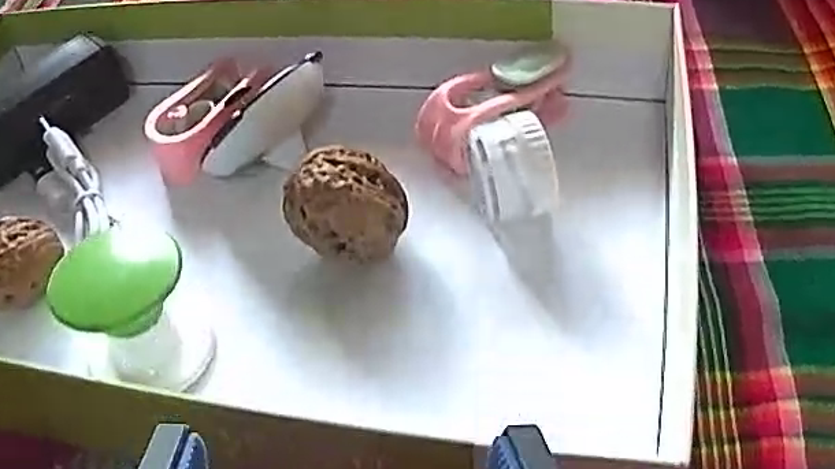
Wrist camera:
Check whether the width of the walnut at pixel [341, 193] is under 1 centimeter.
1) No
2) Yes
1) No
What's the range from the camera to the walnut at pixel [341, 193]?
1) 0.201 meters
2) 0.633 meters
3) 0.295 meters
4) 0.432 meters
1) 0.201 meters
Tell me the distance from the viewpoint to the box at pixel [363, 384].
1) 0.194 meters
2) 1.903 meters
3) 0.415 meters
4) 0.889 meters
1) 0.194 meters
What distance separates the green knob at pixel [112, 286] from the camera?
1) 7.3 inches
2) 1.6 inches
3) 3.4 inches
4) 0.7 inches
1) 7.3 inches
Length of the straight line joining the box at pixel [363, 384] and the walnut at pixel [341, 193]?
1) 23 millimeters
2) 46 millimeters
2) 46 millimeters
